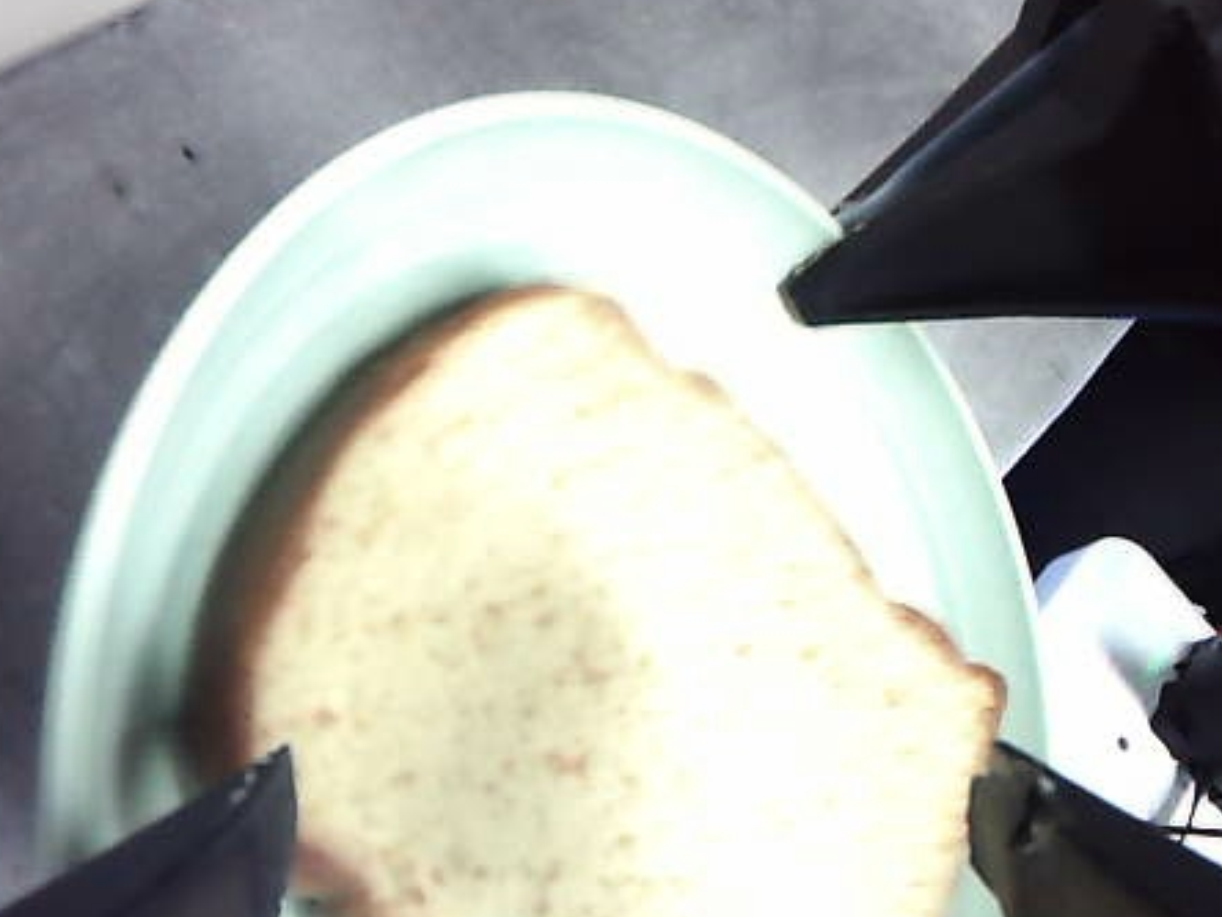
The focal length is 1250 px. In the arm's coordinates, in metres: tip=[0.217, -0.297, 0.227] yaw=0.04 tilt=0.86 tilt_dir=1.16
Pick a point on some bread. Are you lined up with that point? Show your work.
Bread: pixel (593, 755)
Where the gripper would land if lowered straight down: (529, 833)
Offset right in the picture ~ 0.007 m
Offset up in the picture ~ 0.011 m
Picture right, in the arm's axes = (cos(yaw), sin(yaw)) = (cos(0.04), sin(0.04)) = (0.999, 0.040)
Picture up, in the arm's axes = (-sin(yaw), cos(yaw)) = (-0.040, 0.999)
Move = offset right * picture right + offset up * picture up = 0.007 * (0.999, 0.040) + 0.011 * (-0.040, 0.999) = (0.007, 0.011) m
New position = tip + move = (0.217, -0.297) + (0.007, 0.011) = (0.224, -0.286) m
Length of the move = sqrt(0.007**2 + 0.011**2) = 0.013 m
Lined up (within 0.02 m)? 0.013 < 0.02, so yes
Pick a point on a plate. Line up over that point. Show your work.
Plate: pixel (152, 508)
Where the gripper would land if lowered straight down: (529, 833)
Offset right in the picture ~ -0.051 m
Offset up in the picture ~ 0.032 m
Picture right, in the arm's axes = (cos(yaw), sin(yaw)) = (cos(0.04), sin(0.04)) = (0.999, 0.040)
Picture up, in the arm's axes = (-sin(yaw), cos(yaw)) = (-0.040, 0.999)
Move = offset right * picture right + offset up * picture up = -0.051 * (0.999, 0.040) + 0.032 * (-0.040, 0.999) = (-0.052, 0.030) m
New position = tip + move = (0.217, -0.297) + (-0.052, 0.030) = (0.165, -0.267) m
Length of the move = sqrt((-0.052)**2 + 0.030**2) = 0.060 m
Lined up before moving (within 0.02 m)? 0.060 >= 0.02, so no
